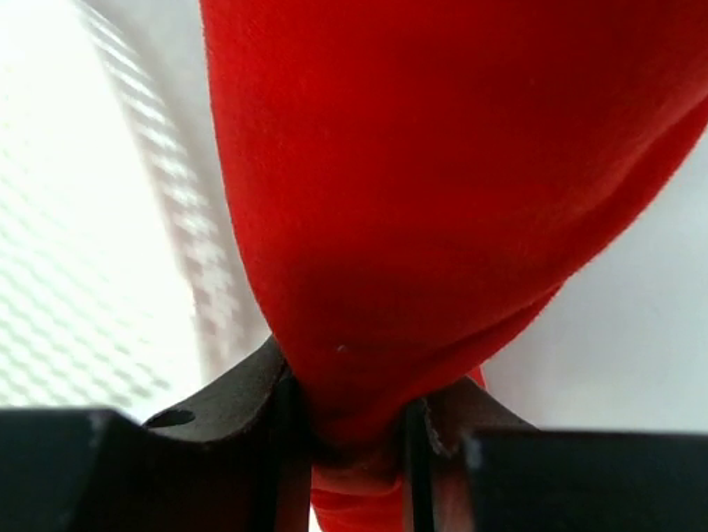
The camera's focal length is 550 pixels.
Which one's further back, the basket located at [39, 266] or the t-shirt located at [472, 126]? Answer in a sentence.

As for the basket located at [39, 266] and the t-shirt located at [472, 126], the farther away is the basket.

Okay, the spot at pixel [131, 369] versus the spot at pixel [422, 193]: which one's closer to the camera? Answer in a sentence.

Of the spot at pixel [131, 369] and the spot at pixel [422, 193], the lower depth value goes to the spot at pixel [422, 193].

What's the depth of the spot at pixel [428, 122] in this frame? Answer in a sentence.

The distance between the camera and the spot at pixel [428, 122] comes out to 2.7 inches.

Say the depth of the spot at pixel [355, 63]. Answer in a sentence.

From where the picture was taken, the spot at pixel [355, 63] is about 2.7 inches away.

How far off is the spot at pixel [370, 305] from whoever took this picture? Answer in a sentence.

From the viewpoint of this photo, the spot at pixel [370, 305] is 3.3 inches away.

How far from the camera would you say the spot at pixel [379, 190] is? Answer in a sentence.

The spot at pixel [379, 190] has a depth from the camera of 2.9 inches.

Guess how far the spot at pixel [328, 281] is from the lens. Answer in a sentence.

The estimated depth of the spot at pixel [328, 281] from the camera is 3.2 inches.

